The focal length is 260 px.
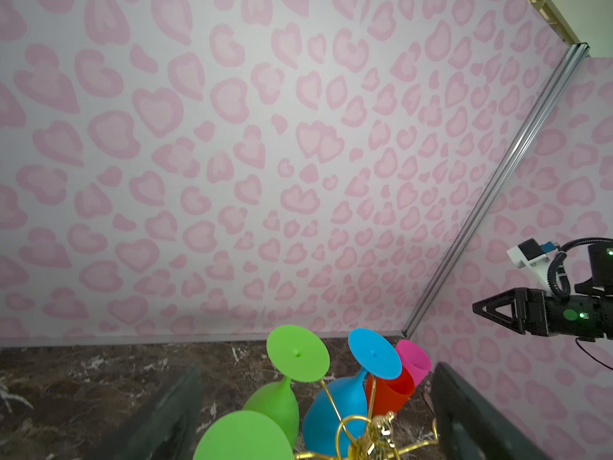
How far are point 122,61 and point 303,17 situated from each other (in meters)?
0.30

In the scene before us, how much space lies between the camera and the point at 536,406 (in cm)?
65.0

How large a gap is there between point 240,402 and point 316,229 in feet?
1.28

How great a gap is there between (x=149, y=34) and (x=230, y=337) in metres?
0.60

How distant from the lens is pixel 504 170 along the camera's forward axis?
77.1cm

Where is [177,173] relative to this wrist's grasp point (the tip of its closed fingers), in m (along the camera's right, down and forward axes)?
(-0.244, -0.150, 0.395)

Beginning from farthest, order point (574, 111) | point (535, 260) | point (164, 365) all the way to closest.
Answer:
point (574, 111) > point (164, 365) > point (535, 260)

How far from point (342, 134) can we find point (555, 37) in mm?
632

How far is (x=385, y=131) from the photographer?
0.61 metres

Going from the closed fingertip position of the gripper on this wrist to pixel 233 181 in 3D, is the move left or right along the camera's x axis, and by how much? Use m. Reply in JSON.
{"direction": "left", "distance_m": 0.152}

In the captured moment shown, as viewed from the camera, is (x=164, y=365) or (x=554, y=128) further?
(x=554, y=128)

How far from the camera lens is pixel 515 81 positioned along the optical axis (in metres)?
0.67

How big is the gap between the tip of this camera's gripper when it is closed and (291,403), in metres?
0.27

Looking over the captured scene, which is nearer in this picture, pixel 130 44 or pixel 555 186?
pixel 130 44

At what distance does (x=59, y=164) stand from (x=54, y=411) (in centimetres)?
37.1

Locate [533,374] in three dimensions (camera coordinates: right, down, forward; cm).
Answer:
(60.3, 35.8, 66.5)

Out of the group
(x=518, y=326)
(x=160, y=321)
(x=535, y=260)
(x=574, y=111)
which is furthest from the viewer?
(x=574, y=111)

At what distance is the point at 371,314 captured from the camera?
884 mm

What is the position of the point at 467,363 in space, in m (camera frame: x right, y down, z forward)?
(0.516, 0.399, 0.804)

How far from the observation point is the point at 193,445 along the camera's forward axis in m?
0.45

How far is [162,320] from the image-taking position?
60.8 cm

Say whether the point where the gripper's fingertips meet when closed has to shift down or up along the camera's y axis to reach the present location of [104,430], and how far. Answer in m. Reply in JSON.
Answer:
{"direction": "down", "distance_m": 0.253}

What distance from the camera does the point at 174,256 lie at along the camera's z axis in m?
0.55

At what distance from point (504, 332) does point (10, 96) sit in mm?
1151

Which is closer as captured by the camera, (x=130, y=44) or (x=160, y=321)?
(x=130, y=44)

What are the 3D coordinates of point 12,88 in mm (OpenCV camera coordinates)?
(-409, -185, 369)

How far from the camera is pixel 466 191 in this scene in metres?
0.79
